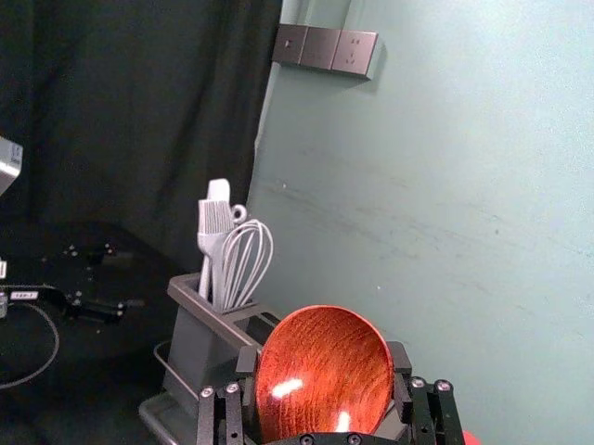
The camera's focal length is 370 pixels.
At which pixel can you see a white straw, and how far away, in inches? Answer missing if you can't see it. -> missing
How far is it from pixel (487, 410) over to pixel (52, 125)? Round it. Tell me briefly. -> I'd say 41 in.
At what distance from the camera does pixel (194, 309) appear? Round it. Tell me briefly. -> Pixel (194, 309) sits about 13 in away.
Locate the dark curtain with one point. Answer missing if you can't see it. -> (139, 111)
